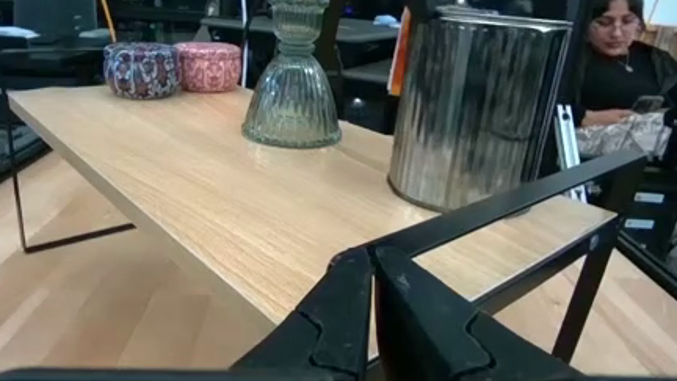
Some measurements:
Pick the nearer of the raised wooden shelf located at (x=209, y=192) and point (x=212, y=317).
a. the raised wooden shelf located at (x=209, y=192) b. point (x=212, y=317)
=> a. the raised wooden shelf located at (x=209, y=192)
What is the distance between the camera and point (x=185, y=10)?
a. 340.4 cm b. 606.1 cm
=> a. 340.4 cm
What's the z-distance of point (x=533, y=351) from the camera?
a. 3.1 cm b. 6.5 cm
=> b. 6.5 cm
